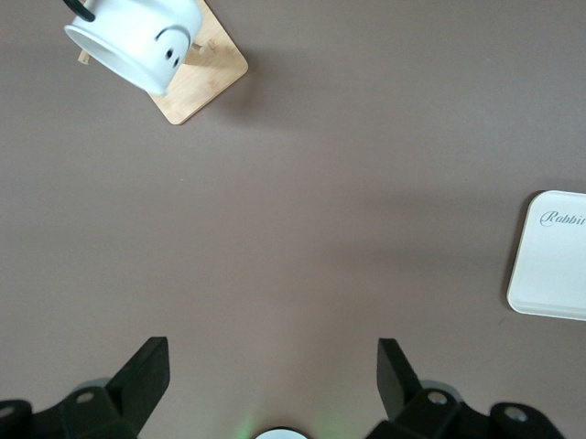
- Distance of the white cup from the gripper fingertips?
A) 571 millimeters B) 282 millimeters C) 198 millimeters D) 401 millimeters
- B)
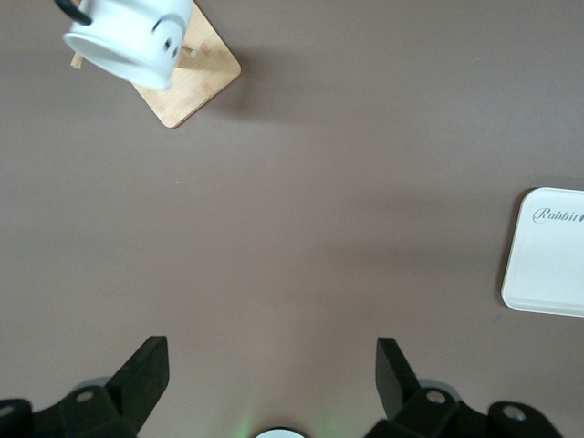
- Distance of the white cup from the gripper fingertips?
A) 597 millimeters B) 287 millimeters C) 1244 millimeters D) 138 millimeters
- B)
